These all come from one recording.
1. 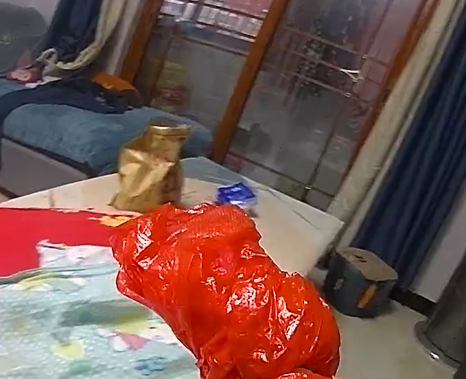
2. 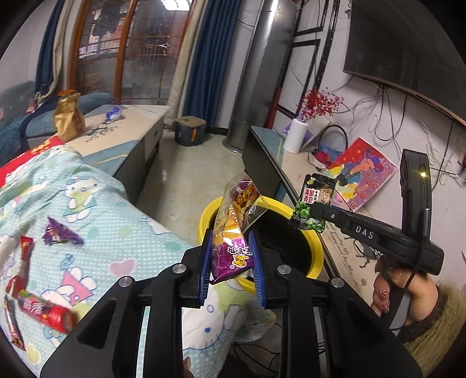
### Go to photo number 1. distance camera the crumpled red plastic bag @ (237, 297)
13.3 cm

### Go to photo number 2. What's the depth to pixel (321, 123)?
99.7 cm

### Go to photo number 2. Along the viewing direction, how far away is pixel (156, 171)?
131.1 cm

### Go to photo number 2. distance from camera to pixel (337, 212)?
17.7 cm

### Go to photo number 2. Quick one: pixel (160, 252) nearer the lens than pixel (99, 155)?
Yes

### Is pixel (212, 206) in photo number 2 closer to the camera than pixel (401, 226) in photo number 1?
Yes

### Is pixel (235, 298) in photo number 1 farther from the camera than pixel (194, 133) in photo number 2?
No

